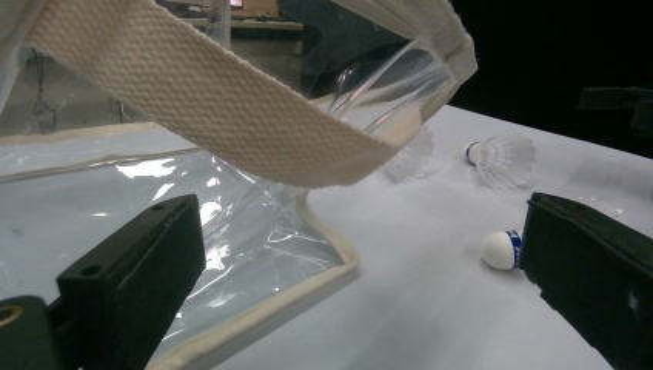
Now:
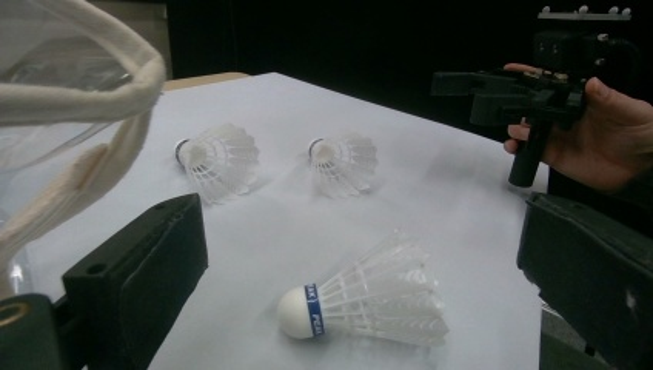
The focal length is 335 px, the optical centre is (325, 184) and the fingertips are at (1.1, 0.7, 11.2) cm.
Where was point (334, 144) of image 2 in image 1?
[491, 145]
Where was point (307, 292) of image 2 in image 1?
[509, 233]
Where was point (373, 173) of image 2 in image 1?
[530, 171]
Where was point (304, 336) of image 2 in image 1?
[504, 268]
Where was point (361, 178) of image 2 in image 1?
[517, 175]
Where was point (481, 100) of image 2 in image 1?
[645, 105]
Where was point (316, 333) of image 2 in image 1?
[515, 265]
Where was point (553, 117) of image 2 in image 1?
out of view
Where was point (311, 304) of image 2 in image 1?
[514, 239]
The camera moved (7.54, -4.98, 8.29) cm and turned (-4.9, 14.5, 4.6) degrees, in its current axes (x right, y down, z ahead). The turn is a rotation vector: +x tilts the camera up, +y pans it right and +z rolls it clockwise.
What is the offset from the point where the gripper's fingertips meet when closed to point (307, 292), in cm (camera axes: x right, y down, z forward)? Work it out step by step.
Same point in image 1: (509, 233)
Lens distortion: small
Without the rotation = (509, 233) rotated by (4.9, -14.5, -4.6) degrees = (411, 190)
Disparity in x = 411 - 307 = 104 px
Pixels from centre = 411 - 325 = 86 px
Depth = (focal length * move right - pixels from centre * move ahead) / disparity = (335 * 7.54 - 86 * 8.29) / 104 = (2525.9 - 712.94) / 104 = 1812.96 / 104 = 17.4 cm
Right of the camera = (x - centre x) * depth / focal length = (307 - 325) * 17.4 / 335 = -0.9 cm
Down from the camera = (y - centre y) * depth / focal length = (292 - 184) * 17.4 / 335 = 5.6 cm
From the fingertips = (right, down, depth) - fingertips = (-0.9, 5.6, 17.4) - (1.1, 0.7, 11.2) = (-2.0, 4.9, 6.2) cm
Would the fingertips close on that exact spot? no
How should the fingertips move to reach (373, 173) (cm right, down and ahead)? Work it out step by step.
Same point in image 1: (530, 171)
Lens distortion: small
Without the rotation = (530, 171) rotated by (4.9, -14.5, -4.6) degrees = (426, 133)
Disparity in x = 426 - 373 = 53 px
Pixels from centre = 426 - 325 = 101 px
Depth = (focal length * move right - pixels from centre * move ahead) / disparity = (335 * 7.54 - 101 * 8.29) / 53 = (2525.9 - 837.29) / 53 = 1688.61 / 53 = 31.9 cm
Right of the camera = (x - centre x) * depth / focal length = (373 - 325) * 31.9 / 335 = 4.6 cm
Down from the camera = (y - centre y) * depth / focal length = (173 - 184) * 31.9 / 335 = -1.0 cm
From the fingertips = (right, down, depth) - fingertips = (4.6, -1.0, 31.9) - (1.1, 0.7, 11.2) = (3.5, -1.7, 20.7) cm
Would the fingertips close on that exact spot? no
